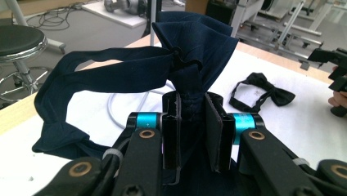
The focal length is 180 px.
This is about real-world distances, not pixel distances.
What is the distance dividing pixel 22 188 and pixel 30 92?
3.506ft

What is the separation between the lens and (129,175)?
46 mm

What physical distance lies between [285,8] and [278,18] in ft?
1.57

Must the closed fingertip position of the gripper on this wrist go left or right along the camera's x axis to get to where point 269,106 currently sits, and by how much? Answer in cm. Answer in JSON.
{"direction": "right", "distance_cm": 18.1}

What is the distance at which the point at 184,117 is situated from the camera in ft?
0.29

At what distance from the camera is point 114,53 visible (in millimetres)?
83

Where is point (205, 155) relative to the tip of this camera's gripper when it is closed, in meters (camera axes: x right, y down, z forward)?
(0.005, 0.021, -0.029)

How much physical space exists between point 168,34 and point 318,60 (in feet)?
1.21

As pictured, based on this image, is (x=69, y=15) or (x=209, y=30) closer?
(x=209, y=30)

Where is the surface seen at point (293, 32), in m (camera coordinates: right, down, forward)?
(1.596, -0.863, 2.328)

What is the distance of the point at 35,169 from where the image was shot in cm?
21.9

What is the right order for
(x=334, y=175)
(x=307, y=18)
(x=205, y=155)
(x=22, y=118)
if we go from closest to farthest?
1. (x=334, y=175)
2. (x=205, y=155)
3. (x=22, y=118)
4. (x=307, y=18)

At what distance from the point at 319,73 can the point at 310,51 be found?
6.206 feet

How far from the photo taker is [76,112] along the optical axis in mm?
288

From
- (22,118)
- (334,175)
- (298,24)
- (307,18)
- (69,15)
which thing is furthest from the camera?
(307,18)

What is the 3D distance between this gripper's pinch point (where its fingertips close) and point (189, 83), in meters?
0.03

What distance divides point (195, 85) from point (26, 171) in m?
0.25

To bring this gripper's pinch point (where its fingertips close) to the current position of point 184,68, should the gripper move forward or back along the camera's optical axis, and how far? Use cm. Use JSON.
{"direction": "back", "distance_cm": 3.2}

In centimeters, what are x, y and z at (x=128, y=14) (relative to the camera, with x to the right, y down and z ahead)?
(-56.3, -104.6, 222.1)

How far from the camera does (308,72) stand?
19.68 inches

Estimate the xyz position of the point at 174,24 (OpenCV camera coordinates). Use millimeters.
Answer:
(1, -36, 88)

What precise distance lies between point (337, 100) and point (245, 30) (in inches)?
84.61

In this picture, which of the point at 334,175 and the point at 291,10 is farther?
the point at 291,10

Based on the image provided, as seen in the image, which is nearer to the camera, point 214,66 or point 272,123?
point 214,66

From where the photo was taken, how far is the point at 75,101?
305mm

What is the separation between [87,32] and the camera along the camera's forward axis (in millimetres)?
1852

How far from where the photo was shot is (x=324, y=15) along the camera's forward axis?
2.38 metres
